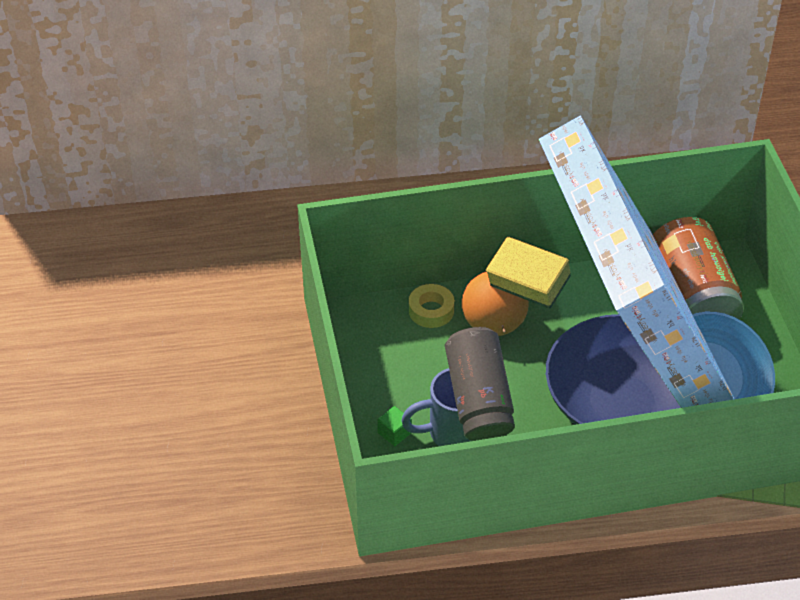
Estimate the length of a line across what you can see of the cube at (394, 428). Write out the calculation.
Physical span ~ 3.8 cm
Endpoints: (383, 414), (403, 439)
Apparent span = sqrt((403 - 383)**2 + (439 - 414)**2) = 32 px
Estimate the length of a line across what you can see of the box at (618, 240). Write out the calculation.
Physical span ~ 35.4 cm
Endpoints: (561, 126), (700, 404)
Apparent span = sqrt((700 - 561)**2 + (404 - 126)**2) = 311 px
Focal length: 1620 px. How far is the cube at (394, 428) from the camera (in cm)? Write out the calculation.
Distance = focal length * physical span / apparent span = 1620 * 3.8 / 32 = 192.4 cm
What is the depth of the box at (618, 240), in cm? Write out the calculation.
Distance = focal length * physical span / apparent span = 1620 * 35.4 / 311 = 184.4 cm
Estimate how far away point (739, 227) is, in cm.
214.1
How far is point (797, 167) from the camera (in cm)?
349.7
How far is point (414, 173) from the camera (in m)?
2.332
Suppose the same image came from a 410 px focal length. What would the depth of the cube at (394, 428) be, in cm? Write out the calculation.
Distance = focal length * physical span / apparent span = 410 * 3.8 / 32 = 48.7 cm
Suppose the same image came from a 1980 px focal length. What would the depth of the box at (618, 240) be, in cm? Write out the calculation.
Distance = focal length * physical span / apparent span = 1980 * 35.4 / 311 = 225.4 cm
